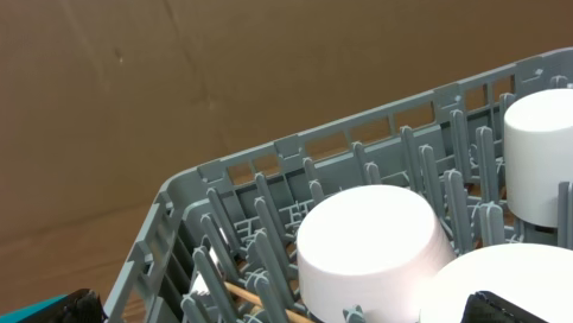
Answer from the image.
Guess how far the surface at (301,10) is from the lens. Its depth is about 54.0 centimetres.
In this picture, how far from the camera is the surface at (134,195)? 67.3 centimetres or so.
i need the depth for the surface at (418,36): 54.9 centimetres, roughly.
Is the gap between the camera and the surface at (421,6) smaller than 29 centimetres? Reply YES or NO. NO
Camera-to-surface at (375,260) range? Approximately 23.8 centimetres.
